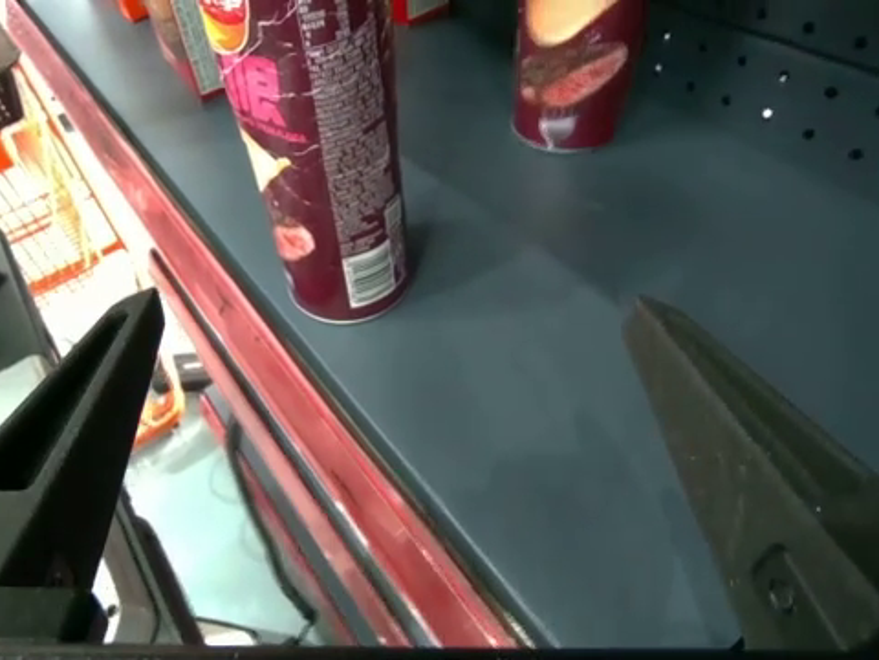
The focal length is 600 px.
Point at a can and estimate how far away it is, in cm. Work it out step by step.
Location: (579, 43)
Opposite edges: (517, 72), (632, 77)
Size in the image = sqrt((632 - 517)^2 + (77 - 72)^2) = 115 px
Actual size: about 6.5 cm
Distance from the camera = focal length * actual size / size in the image = 600 * 6.5 / 115 = 33.9 cm
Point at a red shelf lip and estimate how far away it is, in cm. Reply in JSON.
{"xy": [460, 622], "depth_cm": 23.2}
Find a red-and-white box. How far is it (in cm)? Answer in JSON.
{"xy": [196, 72], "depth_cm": 45.3}
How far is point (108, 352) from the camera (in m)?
0.10
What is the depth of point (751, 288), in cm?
28.6
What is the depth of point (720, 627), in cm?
19.9
